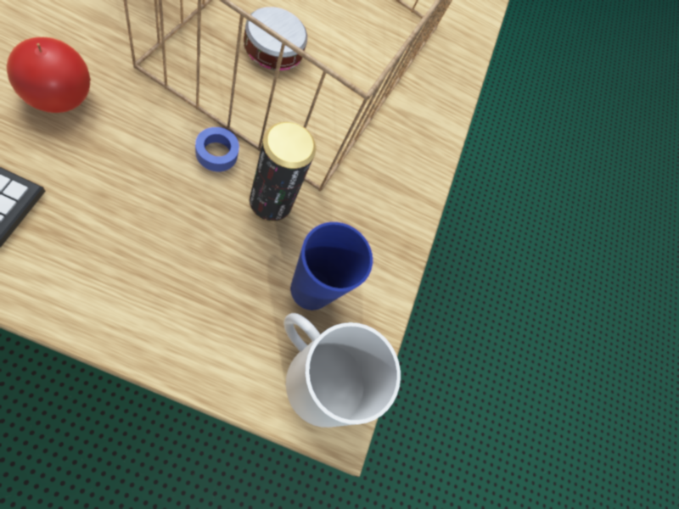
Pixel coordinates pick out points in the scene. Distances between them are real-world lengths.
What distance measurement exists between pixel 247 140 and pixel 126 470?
0.95 metres

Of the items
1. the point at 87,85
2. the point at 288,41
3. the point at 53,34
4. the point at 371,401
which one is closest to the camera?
the point at 288,41

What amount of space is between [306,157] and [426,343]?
1129 mm

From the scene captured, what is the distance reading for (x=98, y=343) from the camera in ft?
1.59

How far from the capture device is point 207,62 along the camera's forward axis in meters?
0.64

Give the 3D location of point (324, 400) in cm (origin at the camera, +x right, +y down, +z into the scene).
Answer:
(-1.6, 15.9, 52.2)

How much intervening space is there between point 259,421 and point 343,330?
0.440 ft

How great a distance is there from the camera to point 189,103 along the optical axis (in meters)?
0.60

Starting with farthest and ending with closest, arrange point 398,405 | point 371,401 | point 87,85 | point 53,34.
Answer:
1. point 398,405
2. point 53,34
3. point 87,85
4. point 371,401

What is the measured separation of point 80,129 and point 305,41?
1.017 ft

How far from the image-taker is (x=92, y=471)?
1.14 metres

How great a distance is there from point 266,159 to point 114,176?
20.1 centimetres

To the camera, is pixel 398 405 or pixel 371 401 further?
pixel 398 405

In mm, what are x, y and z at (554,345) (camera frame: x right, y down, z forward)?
(726, 308, 1622)

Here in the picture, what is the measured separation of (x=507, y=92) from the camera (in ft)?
6.56

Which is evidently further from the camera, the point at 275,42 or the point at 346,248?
the point at 275,42

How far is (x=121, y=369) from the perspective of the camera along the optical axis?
481 millimetres

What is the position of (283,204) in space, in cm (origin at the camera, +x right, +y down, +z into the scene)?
(-6.2, -5.7, 54.0)

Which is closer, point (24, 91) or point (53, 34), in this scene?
point (24, 91)

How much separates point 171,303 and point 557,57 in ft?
7.33

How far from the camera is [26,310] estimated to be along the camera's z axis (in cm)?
47.6

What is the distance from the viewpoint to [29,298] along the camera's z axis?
481mm

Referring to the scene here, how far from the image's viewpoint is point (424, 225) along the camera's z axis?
0.64 m
